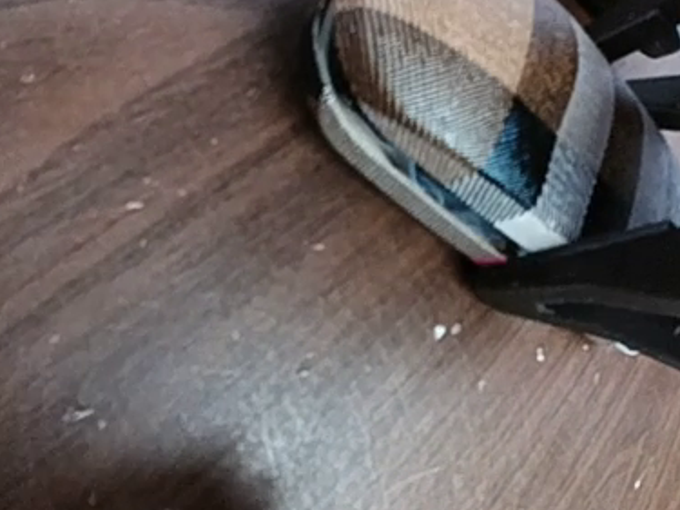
How far does pixel column 514, row 356 lie from the point of view of this shot?
A: 0.320 metres B: 0.163 metres C: 0.083 metres
B: 0.163 metres
How far does pixel column 0, row 231 lie from the point of view of this shot?
A: 0.087 metres B: 0.145 metres
A: 0.087 metres
How far does pixel column 524, row 227 lie from the point of view of this shot?
A: 0.123 metres B: 0.040 metres C: 0.022 metres D: 0.070 metres
A: 0.123 metres
